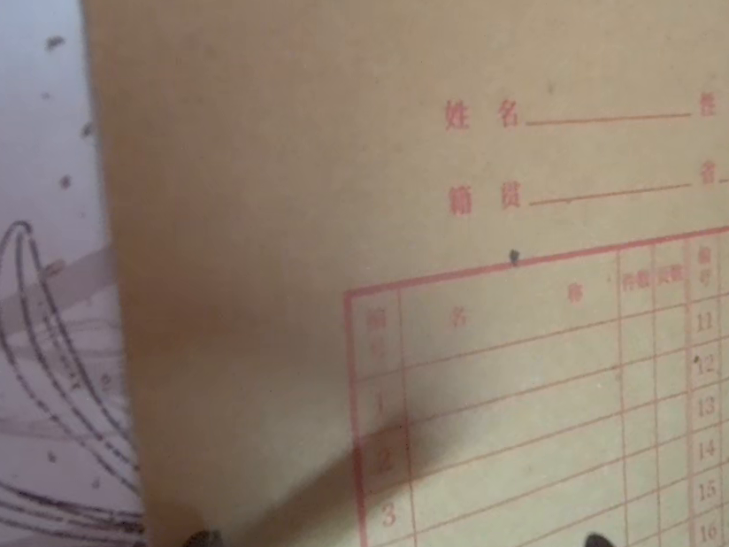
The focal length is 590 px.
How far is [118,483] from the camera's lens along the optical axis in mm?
93

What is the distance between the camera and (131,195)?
8.7cm

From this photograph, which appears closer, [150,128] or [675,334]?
[150,128]

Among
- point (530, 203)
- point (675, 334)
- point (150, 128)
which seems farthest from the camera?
point (675, 334)

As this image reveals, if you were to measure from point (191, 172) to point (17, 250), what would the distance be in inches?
0.96

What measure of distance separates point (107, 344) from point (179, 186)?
0.077 ft

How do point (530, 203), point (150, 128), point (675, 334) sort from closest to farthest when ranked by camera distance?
1. point (150, 128)
2. point (530, 203)
3. point (675, 334)

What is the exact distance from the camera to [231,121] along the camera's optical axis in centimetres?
9.0

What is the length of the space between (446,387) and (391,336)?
1.6 cm

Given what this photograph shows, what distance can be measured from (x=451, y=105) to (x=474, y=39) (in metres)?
0.012

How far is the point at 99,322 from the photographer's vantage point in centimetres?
8.8

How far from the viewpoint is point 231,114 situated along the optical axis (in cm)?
9.0

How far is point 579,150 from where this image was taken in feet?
0.374

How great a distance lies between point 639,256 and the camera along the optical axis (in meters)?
0.125

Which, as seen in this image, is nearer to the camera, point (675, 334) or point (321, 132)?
point (321, 132)

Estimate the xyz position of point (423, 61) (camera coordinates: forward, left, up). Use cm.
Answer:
(9.9, -1.0, 3.4)

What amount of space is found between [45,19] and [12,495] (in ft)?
0.198

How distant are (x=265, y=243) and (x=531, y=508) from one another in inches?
3.05

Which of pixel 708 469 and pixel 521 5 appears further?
pixel 708 469

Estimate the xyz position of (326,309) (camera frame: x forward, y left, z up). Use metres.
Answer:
(0.101, 0.006, -0.005)

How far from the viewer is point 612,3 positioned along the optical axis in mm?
111

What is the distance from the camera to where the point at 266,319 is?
97 mm

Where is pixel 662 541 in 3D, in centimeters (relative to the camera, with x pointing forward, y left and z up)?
(14.4, -7.2, -6.0)
